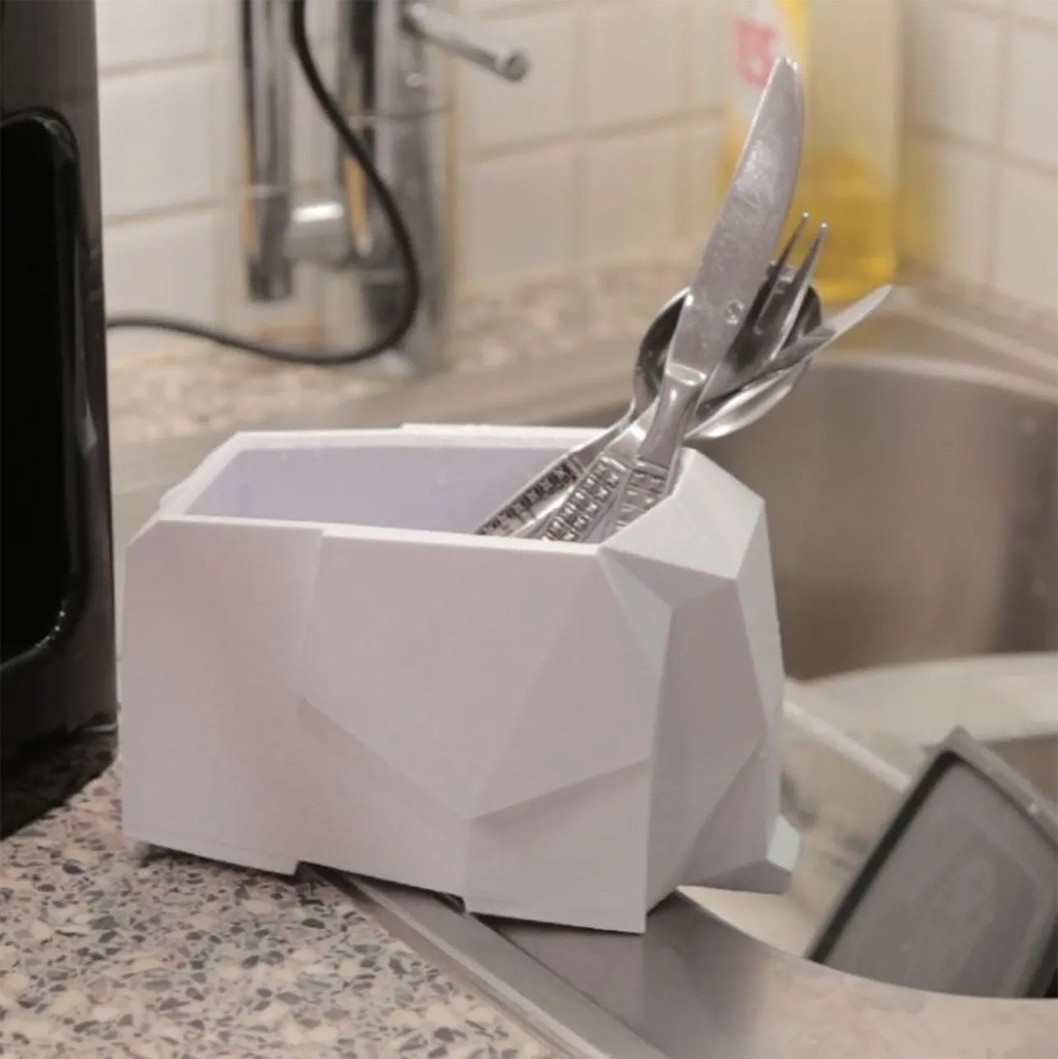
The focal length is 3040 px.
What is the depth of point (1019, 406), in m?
1.28
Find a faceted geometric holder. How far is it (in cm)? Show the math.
Pixel: (454, 676)
Edges: (126, 617), (772, 734)
Size in the image = √((772 - 126)² + (734 - 617)²) = 657 px
Real size ≈ 18.5 cm
Depth = focal length × real size / size in the image = 3040 × 18.5 / 657 = 85.6 cm
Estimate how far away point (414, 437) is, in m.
0.91
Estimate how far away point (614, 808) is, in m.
0.84
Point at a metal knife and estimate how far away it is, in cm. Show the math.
Pixel: (702, 317)
Edges: (592, 537), (795, 67)
Size in the image = √((795 - 592)² + (537 - 67)²) = 512 px
Real size ≈ 14.5 cm
Depth = focal length × real size / size in the image = 3040 × 14.5 / 512 = 86.1 cm
